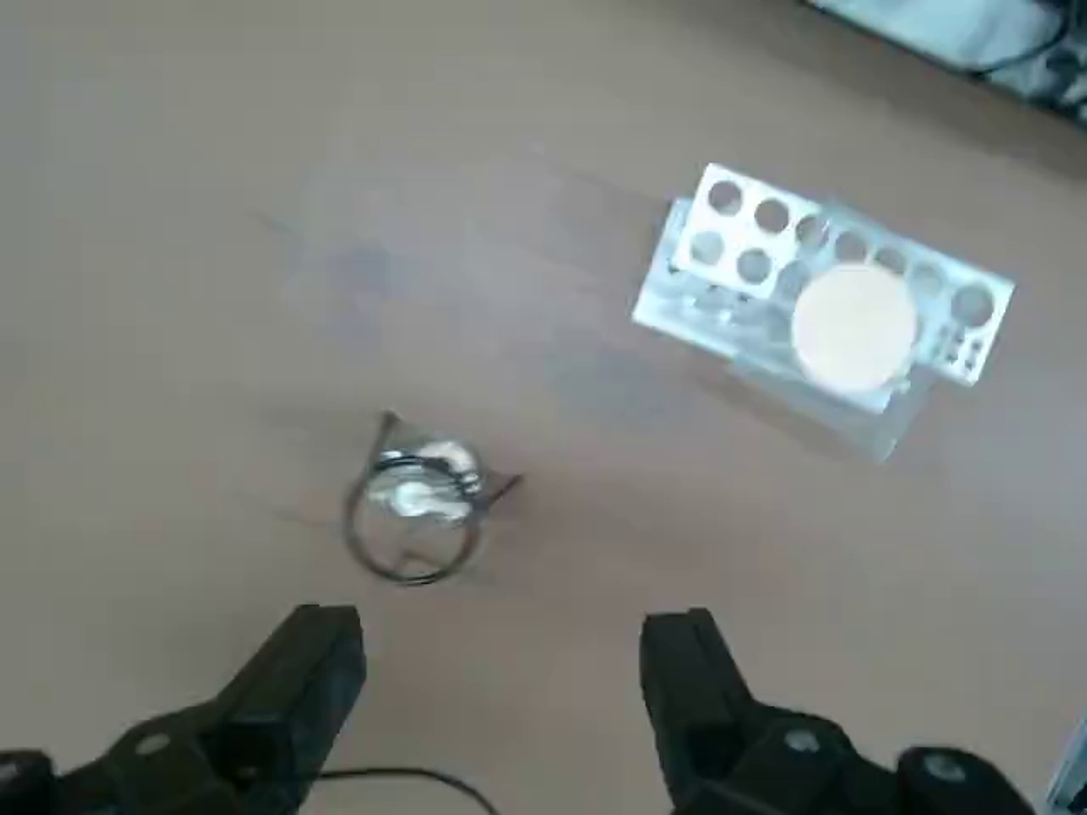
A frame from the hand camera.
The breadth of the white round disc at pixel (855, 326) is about 8.3cm.
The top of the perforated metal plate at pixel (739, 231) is 9.8cm above the table.
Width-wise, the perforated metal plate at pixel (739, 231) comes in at 7.2cm.
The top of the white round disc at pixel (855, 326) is 10.1cm above the table.
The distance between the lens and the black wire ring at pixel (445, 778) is 55.0cm.
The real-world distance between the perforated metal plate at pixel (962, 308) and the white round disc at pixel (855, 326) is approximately 7.5cm.
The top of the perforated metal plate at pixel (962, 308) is 9.8cm above the table.
